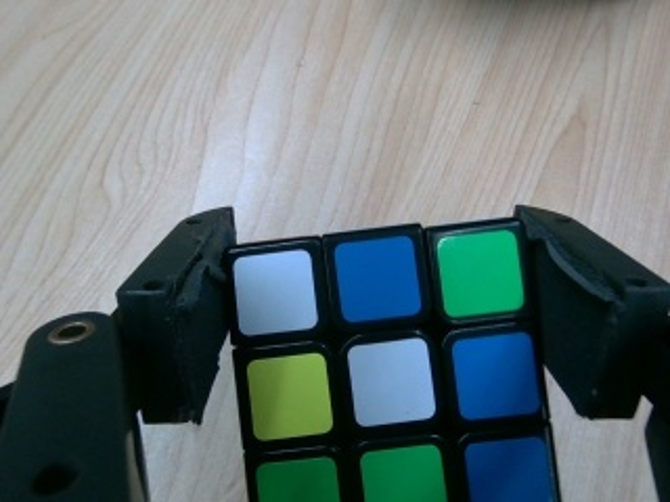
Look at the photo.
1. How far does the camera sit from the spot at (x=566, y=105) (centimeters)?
Approximately 17.4 cm.
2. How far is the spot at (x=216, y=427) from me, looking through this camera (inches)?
It's 5.4 in away.
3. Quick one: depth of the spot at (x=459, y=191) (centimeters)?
The spot at (x=459, y=191) sits about 16.3 cm away.
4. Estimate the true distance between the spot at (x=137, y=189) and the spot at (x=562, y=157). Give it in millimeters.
Close to 159 mm.
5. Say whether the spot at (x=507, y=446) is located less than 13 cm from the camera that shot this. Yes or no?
Yes.
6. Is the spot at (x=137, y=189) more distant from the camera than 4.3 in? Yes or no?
Yes.
